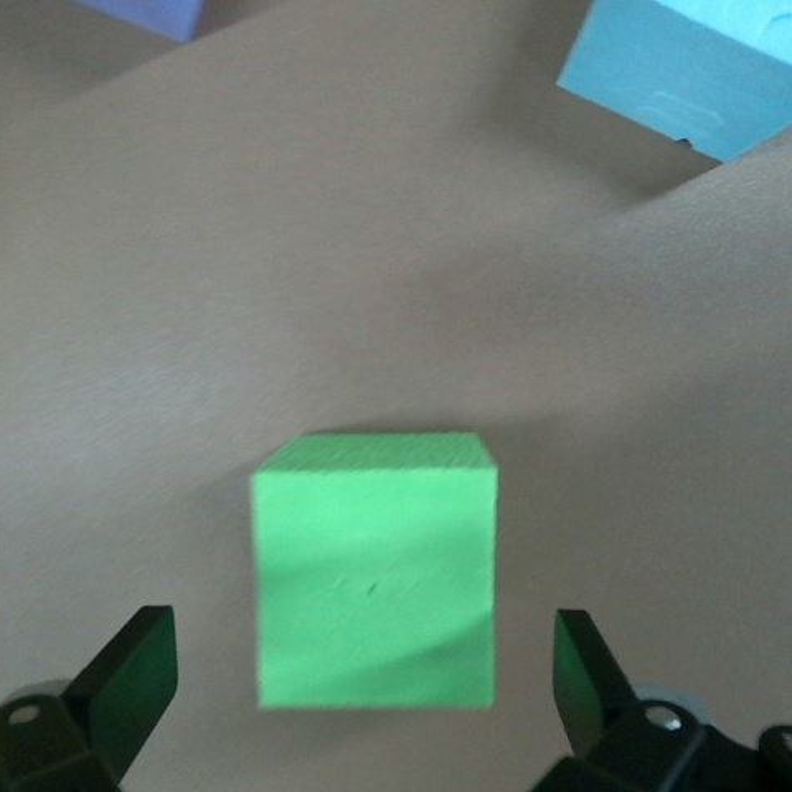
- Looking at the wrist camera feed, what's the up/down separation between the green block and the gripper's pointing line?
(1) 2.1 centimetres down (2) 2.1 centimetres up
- 2
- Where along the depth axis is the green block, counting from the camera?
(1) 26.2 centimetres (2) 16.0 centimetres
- 2
